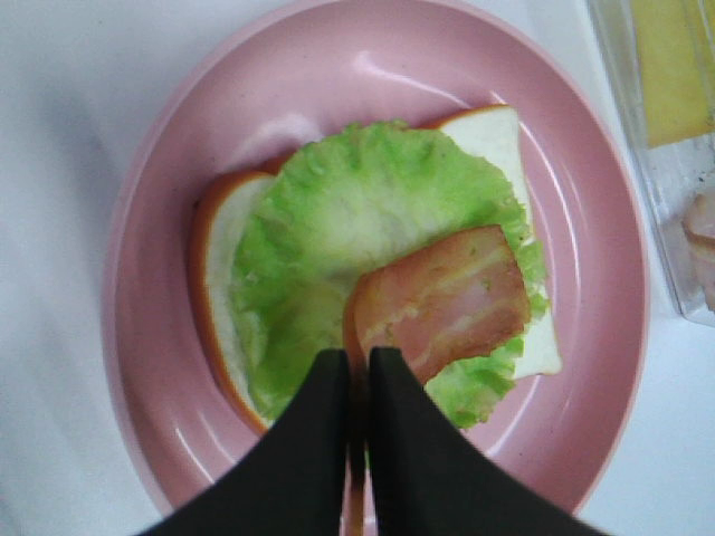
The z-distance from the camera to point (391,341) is 16.6cm.
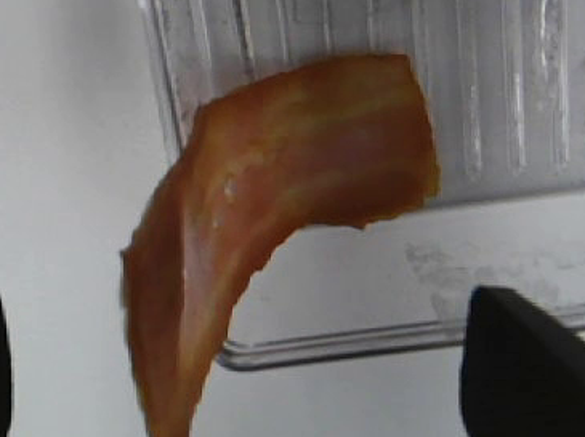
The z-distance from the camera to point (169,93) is 20.0cm.
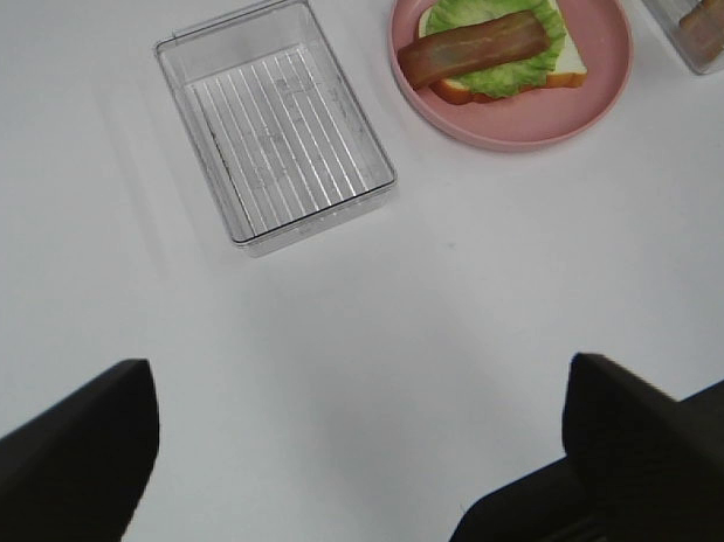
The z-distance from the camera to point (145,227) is 46.9cm.
